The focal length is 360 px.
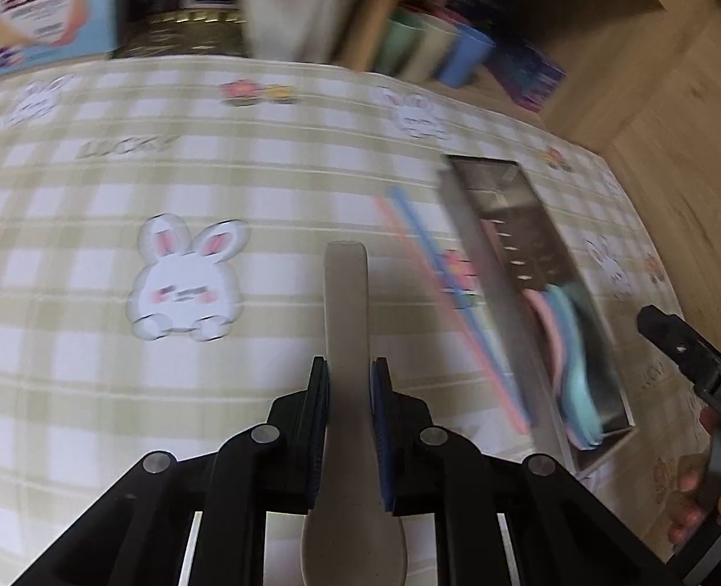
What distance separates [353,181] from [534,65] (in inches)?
20.12

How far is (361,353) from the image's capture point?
121 mm

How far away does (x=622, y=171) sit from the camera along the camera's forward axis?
1.771 ft

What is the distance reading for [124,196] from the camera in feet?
0.73

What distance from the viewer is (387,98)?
15.10 inches

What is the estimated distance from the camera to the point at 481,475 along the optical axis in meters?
0.07

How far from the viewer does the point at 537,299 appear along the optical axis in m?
0.28

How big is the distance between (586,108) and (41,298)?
775 millimetres

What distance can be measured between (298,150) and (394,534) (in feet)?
0.97

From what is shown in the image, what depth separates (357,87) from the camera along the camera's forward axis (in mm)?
375

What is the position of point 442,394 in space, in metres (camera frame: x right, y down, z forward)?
(0.056, 0.069, 0.233)

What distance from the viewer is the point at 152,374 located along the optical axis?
0.18m

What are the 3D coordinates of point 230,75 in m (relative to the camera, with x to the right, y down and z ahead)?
(-0.144, -0.243, 0.326)

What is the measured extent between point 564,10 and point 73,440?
921 mm

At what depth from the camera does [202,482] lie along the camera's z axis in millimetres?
68

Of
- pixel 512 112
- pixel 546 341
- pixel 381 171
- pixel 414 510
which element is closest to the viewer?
pixel 414 510

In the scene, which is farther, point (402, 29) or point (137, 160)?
point (402, 29)

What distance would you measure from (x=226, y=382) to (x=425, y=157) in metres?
0.29

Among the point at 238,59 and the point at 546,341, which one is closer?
the point at 546,341

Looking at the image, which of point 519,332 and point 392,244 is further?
point 392,244

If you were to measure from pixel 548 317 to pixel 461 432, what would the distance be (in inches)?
4.94

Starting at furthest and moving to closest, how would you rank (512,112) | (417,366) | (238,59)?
(512,112) → (238,59) → (417,366)

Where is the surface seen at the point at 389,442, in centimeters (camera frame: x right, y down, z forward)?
(0.7, 3.6, 8.0)
